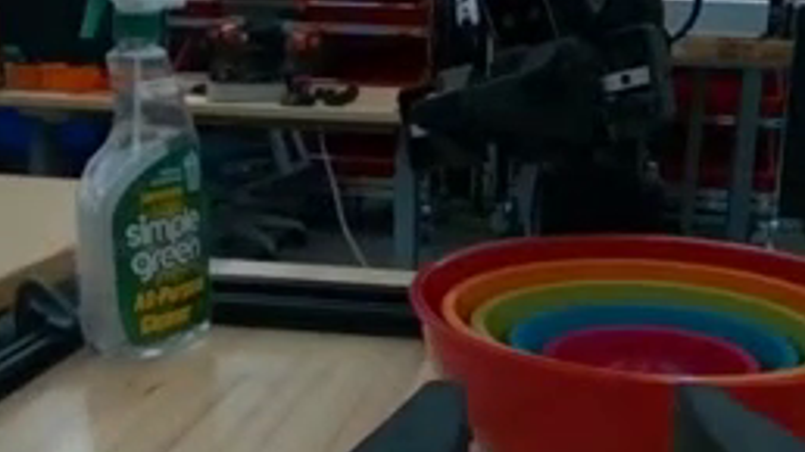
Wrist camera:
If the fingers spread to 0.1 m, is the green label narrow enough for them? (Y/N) Y.
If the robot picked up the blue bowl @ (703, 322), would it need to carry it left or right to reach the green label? Left.
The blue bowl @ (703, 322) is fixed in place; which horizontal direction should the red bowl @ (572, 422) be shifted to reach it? Right.
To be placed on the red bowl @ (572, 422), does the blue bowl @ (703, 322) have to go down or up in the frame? Down.
